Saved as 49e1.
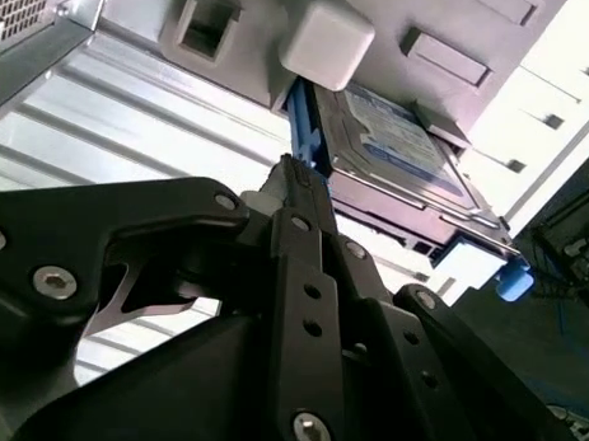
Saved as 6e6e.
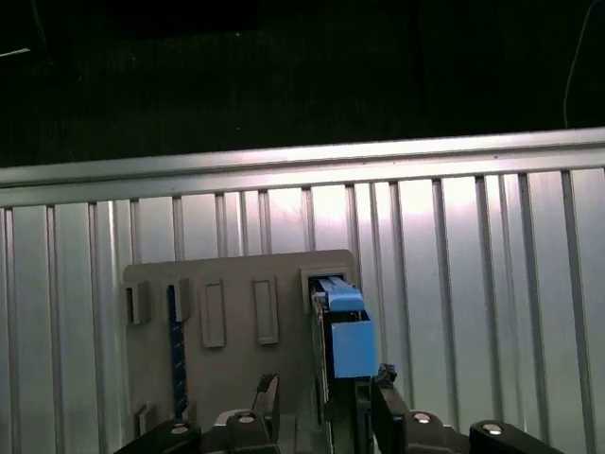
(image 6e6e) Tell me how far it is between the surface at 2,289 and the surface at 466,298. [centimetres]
42
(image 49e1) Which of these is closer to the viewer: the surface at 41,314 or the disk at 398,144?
surface at 41,314
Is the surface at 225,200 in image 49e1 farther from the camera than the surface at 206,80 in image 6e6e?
No.
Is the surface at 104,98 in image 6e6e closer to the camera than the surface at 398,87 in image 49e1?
No.
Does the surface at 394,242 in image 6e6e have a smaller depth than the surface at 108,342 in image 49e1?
Yes.
